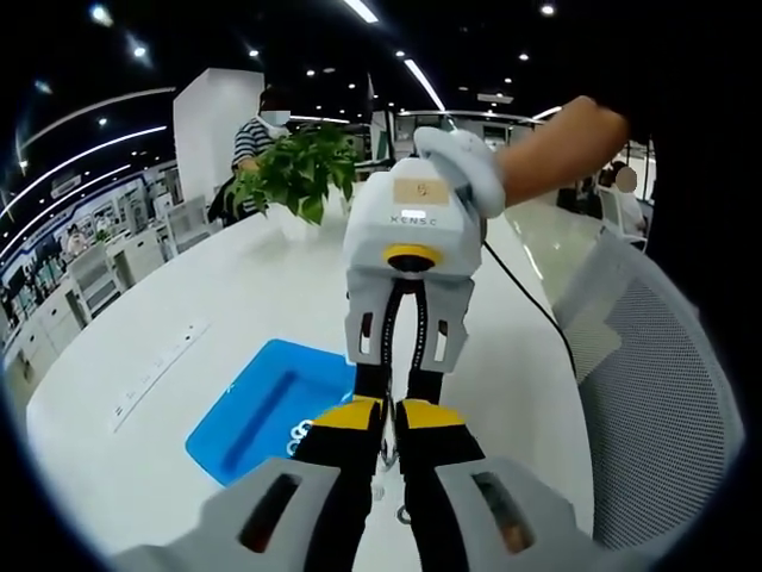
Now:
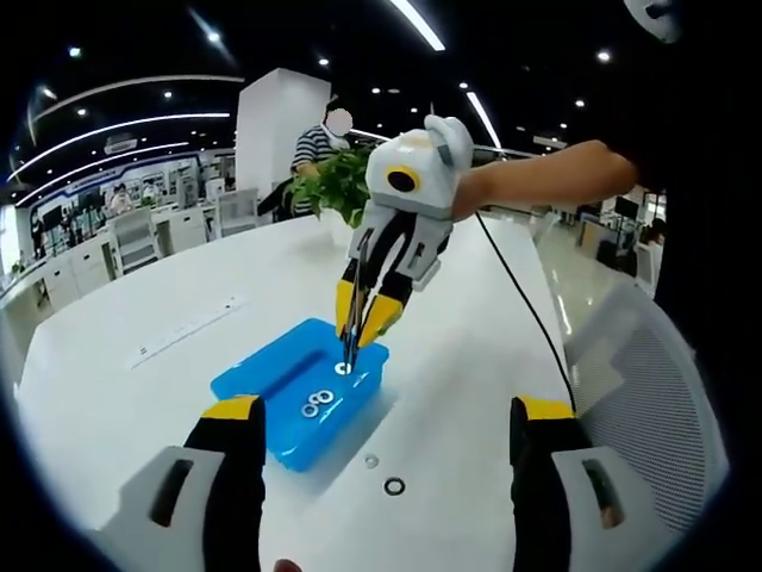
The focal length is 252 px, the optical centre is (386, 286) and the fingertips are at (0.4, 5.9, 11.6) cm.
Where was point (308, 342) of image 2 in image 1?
[277, 366]
